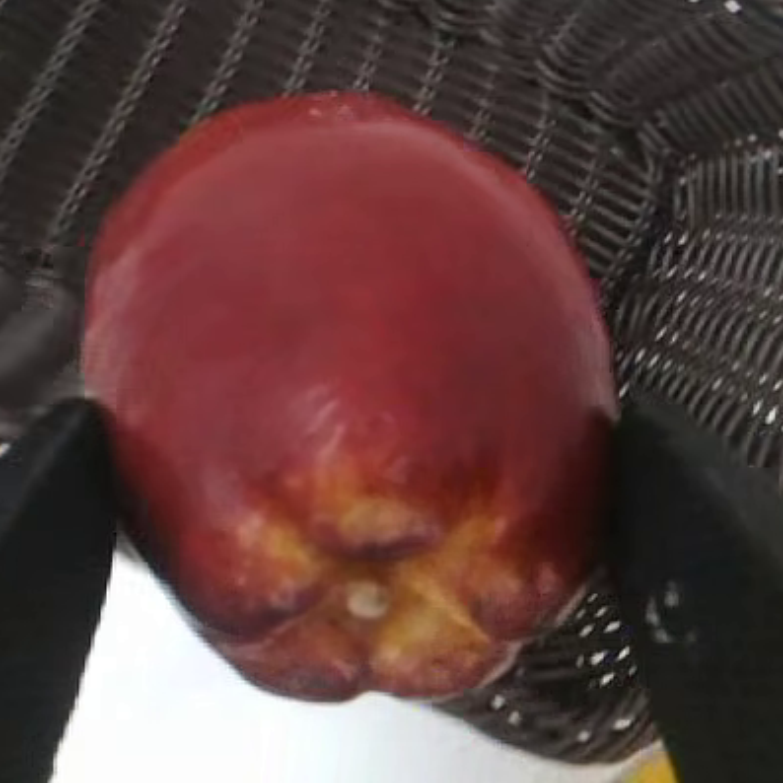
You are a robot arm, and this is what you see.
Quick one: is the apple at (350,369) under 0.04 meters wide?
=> no
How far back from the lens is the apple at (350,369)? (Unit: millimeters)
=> 96 millimeters
